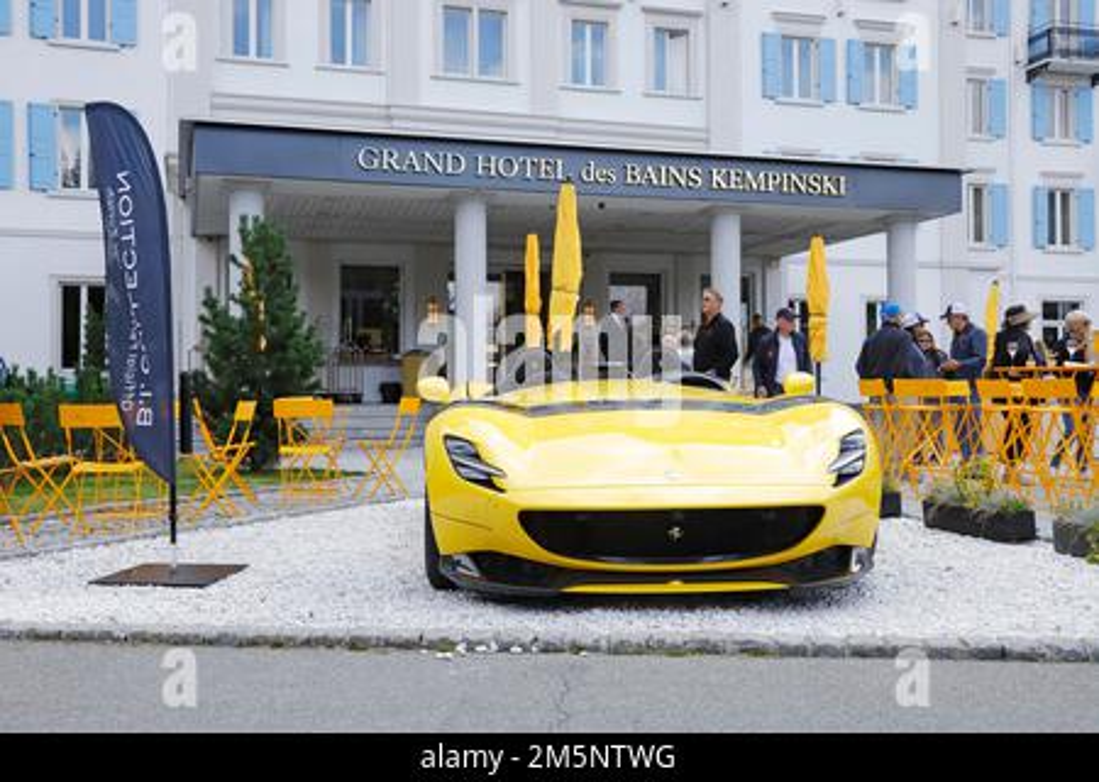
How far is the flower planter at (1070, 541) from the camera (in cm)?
648.0
